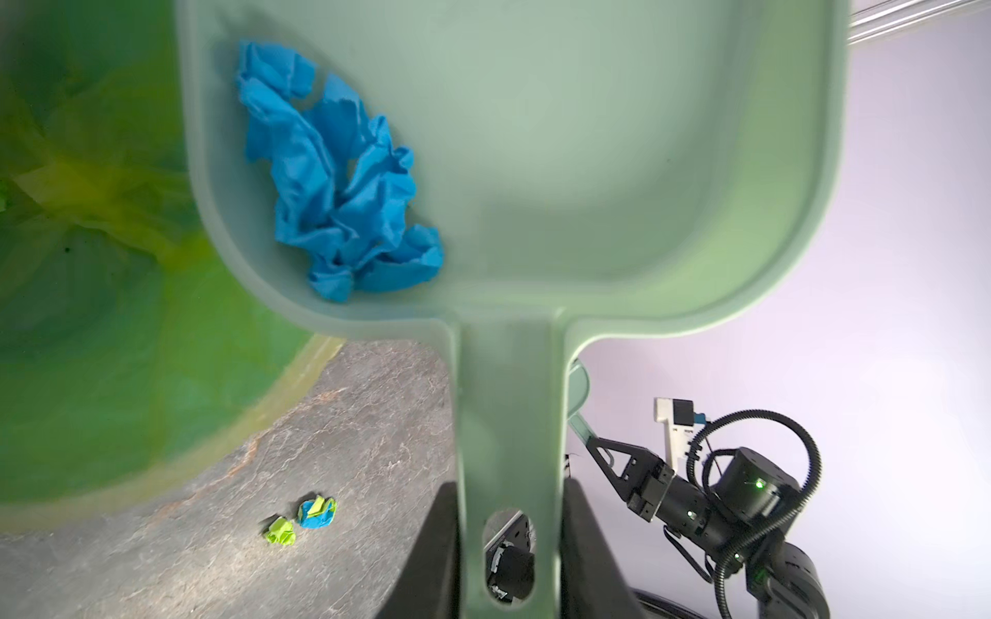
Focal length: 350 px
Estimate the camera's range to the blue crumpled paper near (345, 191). 0.094 m.
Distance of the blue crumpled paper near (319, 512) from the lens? 0.351 m.
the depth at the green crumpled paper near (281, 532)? 0.324 m.
